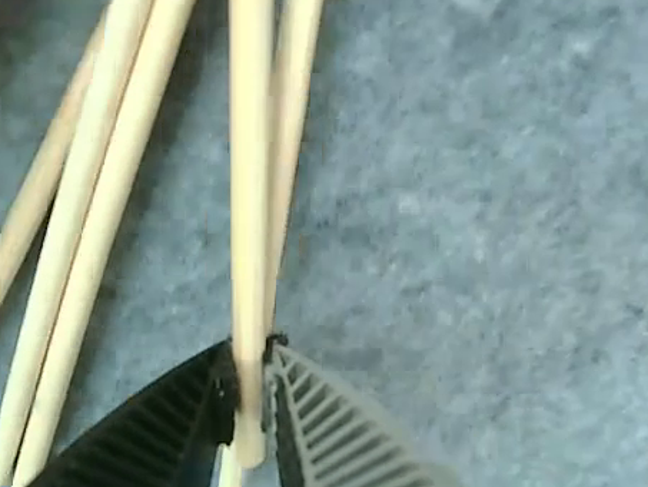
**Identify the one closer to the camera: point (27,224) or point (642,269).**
Point (27,224)

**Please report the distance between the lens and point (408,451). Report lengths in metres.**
0.10 m

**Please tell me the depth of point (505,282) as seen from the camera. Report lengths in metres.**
0.13 m

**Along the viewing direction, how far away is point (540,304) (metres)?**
0.14 m

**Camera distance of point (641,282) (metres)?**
0.14 m

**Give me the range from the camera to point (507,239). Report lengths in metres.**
0.13 m

